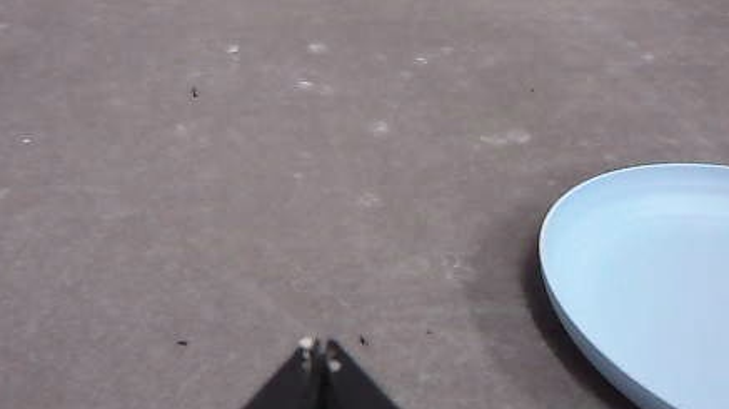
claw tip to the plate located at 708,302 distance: 26.5 cm.
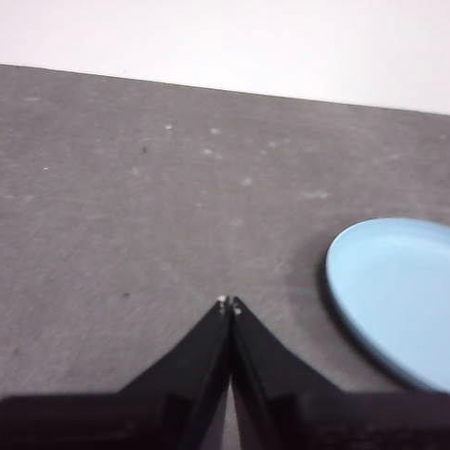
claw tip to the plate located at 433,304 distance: 27.3 cm.
